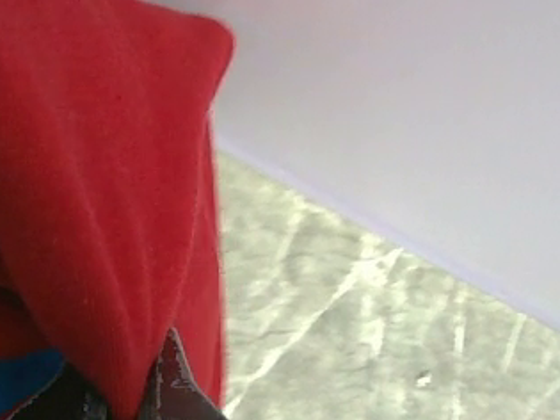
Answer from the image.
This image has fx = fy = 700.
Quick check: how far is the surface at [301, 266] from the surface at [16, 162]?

0.383 metres.

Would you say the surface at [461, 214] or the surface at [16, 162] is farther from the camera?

The surface at [461, 214].

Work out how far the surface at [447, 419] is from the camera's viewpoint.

0.572 metres.

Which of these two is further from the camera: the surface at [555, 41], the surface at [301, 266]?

The surface at [301, 266].

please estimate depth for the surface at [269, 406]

0.450 metres.

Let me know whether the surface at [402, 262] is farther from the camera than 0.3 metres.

Yes.

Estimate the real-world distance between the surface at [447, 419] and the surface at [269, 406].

0.189 metres.

